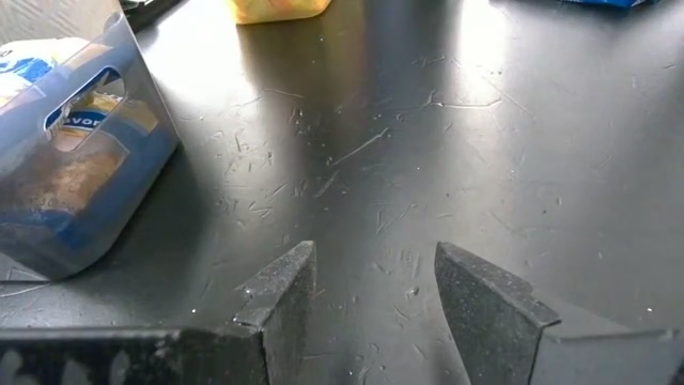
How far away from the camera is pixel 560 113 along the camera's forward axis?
0.640ft

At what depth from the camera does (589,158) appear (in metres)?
0.169

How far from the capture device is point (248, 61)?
316 millimetres

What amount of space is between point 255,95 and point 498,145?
0.181 meters

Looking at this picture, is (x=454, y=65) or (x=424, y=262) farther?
(x=454, y=65)

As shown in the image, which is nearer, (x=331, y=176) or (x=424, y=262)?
(x=424, y=262)

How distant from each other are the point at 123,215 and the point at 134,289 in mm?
49

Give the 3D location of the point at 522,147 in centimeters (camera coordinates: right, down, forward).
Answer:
(9.4, -2.6, 18.2)

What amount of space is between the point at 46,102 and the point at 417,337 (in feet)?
0.613

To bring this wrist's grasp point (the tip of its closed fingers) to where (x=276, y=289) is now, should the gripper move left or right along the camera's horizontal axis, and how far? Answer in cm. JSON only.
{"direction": "left", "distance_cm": 2.4}

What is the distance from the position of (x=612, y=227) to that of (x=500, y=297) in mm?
108

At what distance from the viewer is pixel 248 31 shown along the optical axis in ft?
1.205

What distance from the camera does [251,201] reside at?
19.0 centimetres

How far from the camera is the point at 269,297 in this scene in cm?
6.8

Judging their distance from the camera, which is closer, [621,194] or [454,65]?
[621,194]

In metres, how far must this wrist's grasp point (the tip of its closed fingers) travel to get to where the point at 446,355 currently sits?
0.046

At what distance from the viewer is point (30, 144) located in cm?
14.6

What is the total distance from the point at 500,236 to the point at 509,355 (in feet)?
0.293

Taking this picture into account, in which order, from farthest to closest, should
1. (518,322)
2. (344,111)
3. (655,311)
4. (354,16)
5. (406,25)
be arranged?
1. (354,16)
2. (406,25)
3. (344,111)
4. (655,311)
5. (518,322)

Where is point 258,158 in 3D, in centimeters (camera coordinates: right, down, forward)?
(-5.4, -2.3, 21.4)

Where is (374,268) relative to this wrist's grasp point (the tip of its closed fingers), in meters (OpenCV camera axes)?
(0.003, 0.012, 0.039)

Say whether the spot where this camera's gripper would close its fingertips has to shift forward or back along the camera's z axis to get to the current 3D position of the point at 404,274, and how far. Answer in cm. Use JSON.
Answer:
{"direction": "forward", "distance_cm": 3.5}

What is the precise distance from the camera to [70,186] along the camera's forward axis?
0.162m

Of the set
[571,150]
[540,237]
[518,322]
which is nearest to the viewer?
[518,322]

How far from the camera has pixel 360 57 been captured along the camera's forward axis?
28.2 cm

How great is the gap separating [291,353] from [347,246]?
8.3 cm

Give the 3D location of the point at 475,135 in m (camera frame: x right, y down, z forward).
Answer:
(0.073, -0.034, 0.195)
